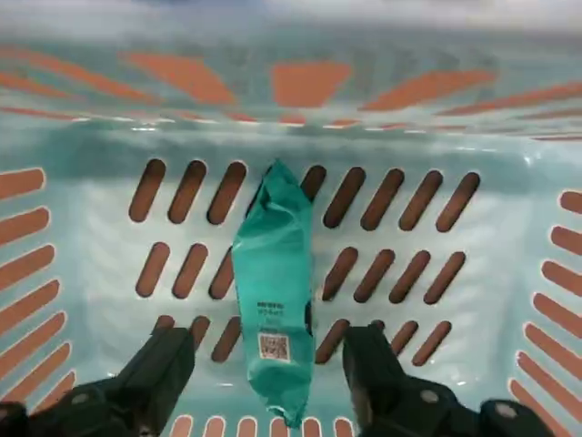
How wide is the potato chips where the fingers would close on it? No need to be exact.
35 mm
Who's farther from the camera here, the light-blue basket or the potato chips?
the light-blue basket
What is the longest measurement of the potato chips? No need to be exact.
128 mm
